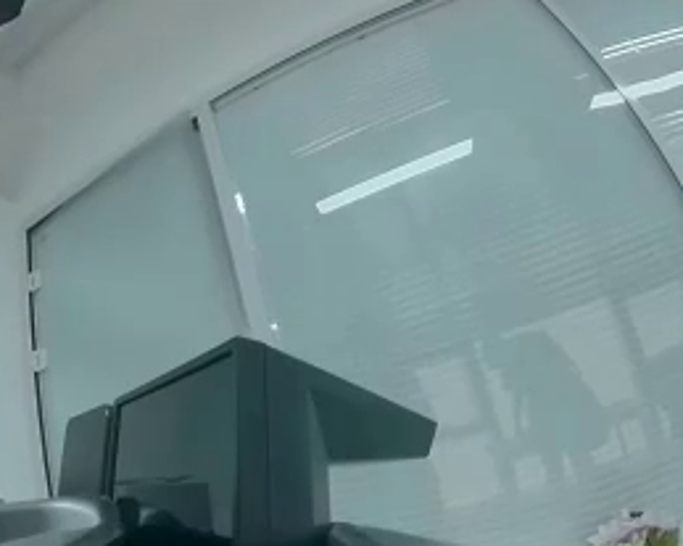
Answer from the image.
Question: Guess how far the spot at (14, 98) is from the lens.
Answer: In this image, the depth of the spot at (14, 98) is roughly 63.9 in.

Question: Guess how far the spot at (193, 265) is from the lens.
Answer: In this image, the depth of the spot at (193, 265) is roughly 43.1 in.

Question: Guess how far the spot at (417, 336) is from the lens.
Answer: In this image, the depth of the spot at (417, 336) is roughly 36.7 in.

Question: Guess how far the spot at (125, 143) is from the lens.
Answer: In this image, the depth of the spot at (125, 143) is roughly 50.9 in.

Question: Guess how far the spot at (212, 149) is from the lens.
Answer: In this image, the depth of the spot at (212, 149) is roughly 46.8 in.

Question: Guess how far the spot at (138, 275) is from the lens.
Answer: In this image, the depth of the spot at (138, 275) is roughly 44.6 in.

